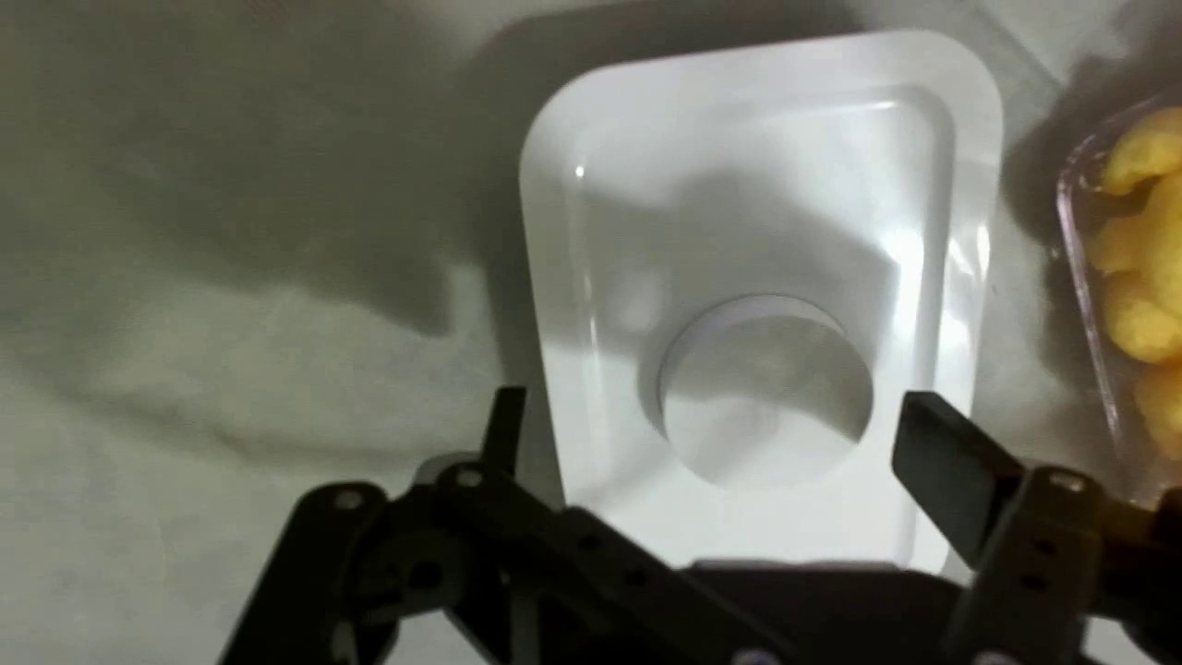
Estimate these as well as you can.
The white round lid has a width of 5cm.
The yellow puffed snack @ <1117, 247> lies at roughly 17cm from the camera.
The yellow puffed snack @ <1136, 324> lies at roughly 17cm from the camera.
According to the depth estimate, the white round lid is 16cm from the camera.
